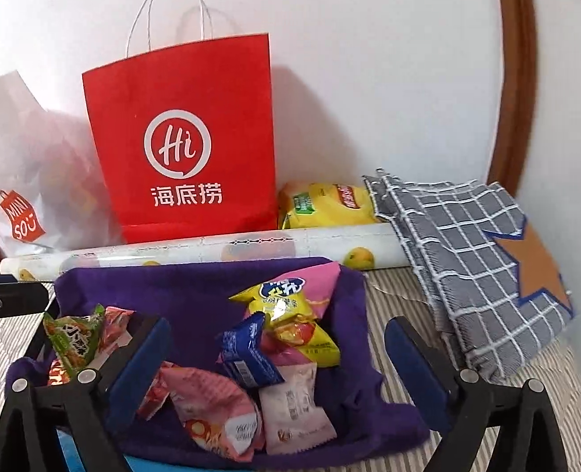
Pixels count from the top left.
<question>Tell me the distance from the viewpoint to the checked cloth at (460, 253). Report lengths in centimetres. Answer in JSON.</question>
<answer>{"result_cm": 29.5}</answer>
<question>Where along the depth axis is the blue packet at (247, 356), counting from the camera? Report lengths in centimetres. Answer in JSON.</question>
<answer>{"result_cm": 18.8}</answer>
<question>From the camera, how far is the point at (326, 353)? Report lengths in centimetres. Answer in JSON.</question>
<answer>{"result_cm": 21.0}</answer>
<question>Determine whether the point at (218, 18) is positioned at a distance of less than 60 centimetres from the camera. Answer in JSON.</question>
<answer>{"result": true}</answer>
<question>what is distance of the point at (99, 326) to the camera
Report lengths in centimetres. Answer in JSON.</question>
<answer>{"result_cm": 20.6}</answer>
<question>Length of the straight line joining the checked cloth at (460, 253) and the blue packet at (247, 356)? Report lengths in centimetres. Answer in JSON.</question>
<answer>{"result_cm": 27.6}</answer>
